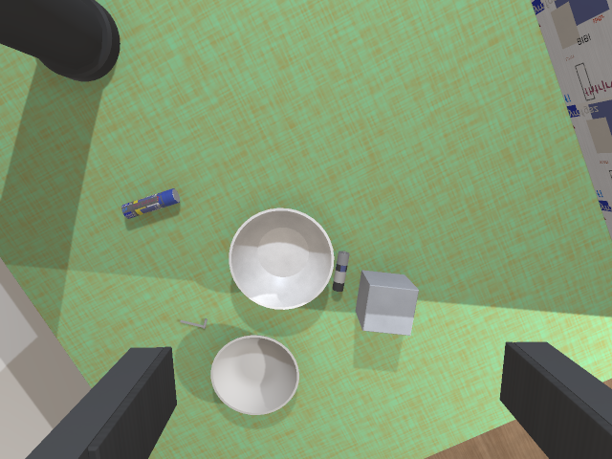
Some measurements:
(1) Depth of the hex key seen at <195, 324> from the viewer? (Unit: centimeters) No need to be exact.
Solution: 45 centimeters
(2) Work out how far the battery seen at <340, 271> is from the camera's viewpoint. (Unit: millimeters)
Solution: 427 millimeters
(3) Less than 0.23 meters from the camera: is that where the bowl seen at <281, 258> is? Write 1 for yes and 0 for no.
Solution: 0
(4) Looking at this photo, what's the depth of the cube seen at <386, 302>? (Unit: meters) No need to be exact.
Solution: 0.39 meters
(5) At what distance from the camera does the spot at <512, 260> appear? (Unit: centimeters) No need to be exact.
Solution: 44 centimeters
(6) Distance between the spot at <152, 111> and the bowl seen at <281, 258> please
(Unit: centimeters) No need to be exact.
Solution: 23 centimeters
